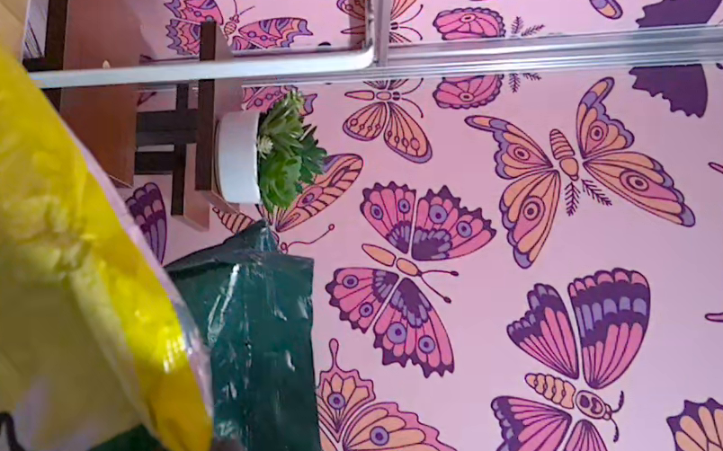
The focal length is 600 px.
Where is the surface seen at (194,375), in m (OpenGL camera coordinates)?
(-0.023, -0.019, -0.081)

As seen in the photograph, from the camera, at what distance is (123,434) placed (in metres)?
0.082

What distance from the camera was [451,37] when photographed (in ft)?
2.938

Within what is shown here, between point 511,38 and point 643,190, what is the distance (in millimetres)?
245

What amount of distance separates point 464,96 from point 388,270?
265 millimetres

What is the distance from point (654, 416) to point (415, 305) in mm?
265

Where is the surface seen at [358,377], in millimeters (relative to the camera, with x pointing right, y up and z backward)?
(-15, -172, -811)

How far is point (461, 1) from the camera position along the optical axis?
0.827 metres

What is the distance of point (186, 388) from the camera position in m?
0.080

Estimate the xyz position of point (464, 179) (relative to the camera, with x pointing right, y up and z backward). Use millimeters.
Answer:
(128, 65, -882)

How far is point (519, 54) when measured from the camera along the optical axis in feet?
2.978

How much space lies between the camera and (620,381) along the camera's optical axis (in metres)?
0.814

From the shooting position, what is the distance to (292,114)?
1.689 ft

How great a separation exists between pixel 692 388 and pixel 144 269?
0.837 meters

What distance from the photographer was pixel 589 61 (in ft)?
2.987

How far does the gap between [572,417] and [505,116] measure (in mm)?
358

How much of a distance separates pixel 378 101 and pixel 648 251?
0.370 meters

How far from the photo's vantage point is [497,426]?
2.617 feet
